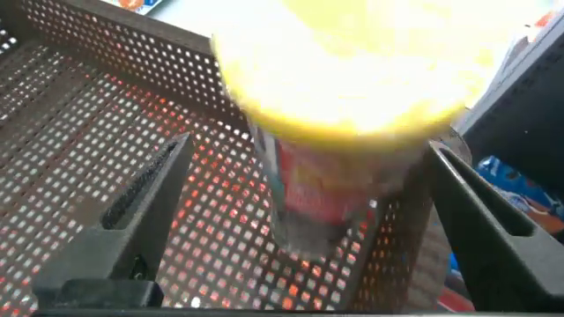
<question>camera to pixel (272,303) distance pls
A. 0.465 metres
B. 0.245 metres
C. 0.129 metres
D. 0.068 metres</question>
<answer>B</answer>
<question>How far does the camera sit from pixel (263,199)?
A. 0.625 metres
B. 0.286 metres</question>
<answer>B</answer>
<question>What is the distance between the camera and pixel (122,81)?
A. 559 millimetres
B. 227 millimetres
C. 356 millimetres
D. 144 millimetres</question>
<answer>C</answer>
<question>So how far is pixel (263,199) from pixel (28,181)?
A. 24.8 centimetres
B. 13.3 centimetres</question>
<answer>A</answer>
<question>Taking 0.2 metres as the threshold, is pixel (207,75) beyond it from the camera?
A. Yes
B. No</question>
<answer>A</answer>
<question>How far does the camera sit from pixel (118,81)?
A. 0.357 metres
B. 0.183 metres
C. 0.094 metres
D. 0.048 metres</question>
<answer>A</answer>
